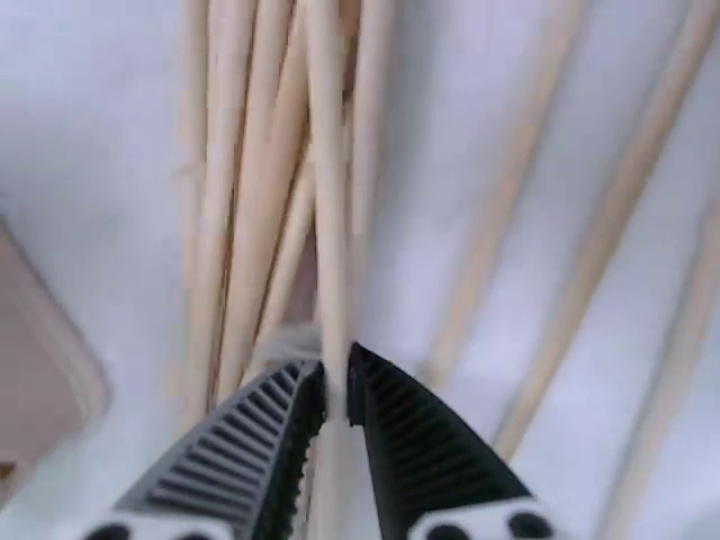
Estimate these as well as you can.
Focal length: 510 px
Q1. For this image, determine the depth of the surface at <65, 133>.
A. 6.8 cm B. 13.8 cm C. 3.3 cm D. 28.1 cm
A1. B. 13.8 cm

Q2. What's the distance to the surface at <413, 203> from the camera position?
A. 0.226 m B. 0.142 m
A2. B. 0.142 m

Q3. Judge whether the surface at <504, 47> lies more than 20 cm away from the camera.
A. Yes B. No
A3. B. No

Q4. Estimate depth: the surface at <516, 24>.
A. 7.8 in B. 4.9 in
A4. B. 4.9 in

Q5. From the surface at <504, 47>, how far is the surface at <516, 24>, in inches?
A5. 0.2 in

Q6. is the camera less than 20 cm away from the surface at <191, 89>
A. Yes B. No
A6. A. Yes

